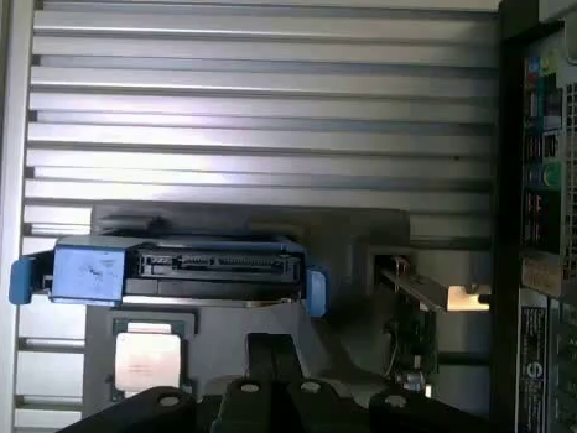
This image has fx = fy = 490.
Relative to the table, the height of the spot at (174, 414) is 24.4 cm.
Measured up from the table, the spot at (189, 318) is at 1.8 cm.
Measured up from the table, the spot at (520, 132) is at 2.2 cm.
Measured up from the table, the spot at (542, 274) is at 4.4 cm.
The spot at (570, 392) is 3.5 cm above the table.
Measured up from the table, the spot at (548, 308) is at 1.9 cm.
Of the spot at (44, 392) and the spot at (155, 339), the spot at (155, 339) is higher.
